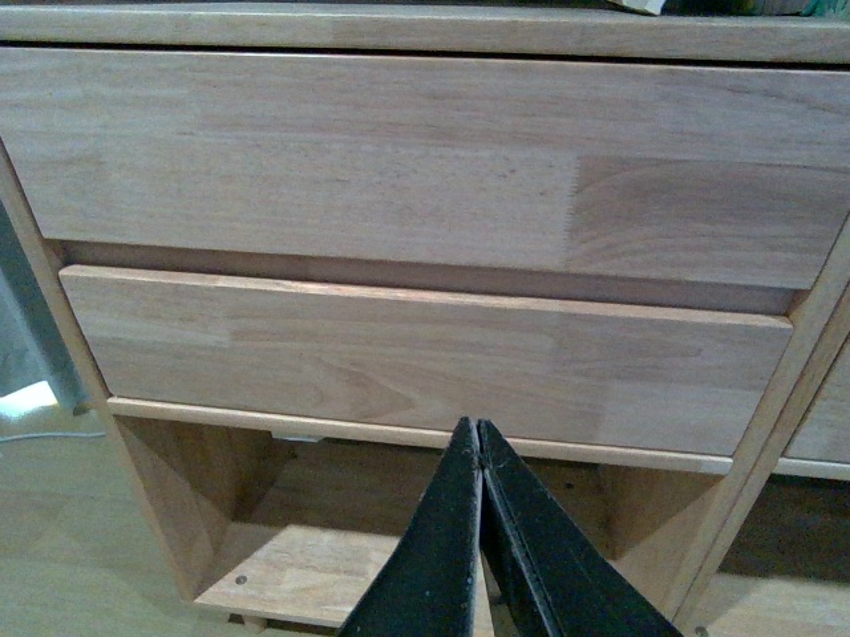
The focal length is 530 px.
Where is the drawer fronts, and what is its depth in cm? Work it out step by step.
Location: (400, 358)
Edge pixels: (87, 341), (763, 390)
Size in pixels = √((763 − 87)² + (390 − 341)²) = 678 px
Physical size ≈ 53.6 cm
Depth = focal length × physical size / size in pixels = 530 × 53.6 / 678 = 41.9 cm
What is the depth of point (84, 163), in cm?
34.8
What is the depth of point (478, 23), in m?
0.28
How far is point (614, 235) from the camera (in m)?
0.34
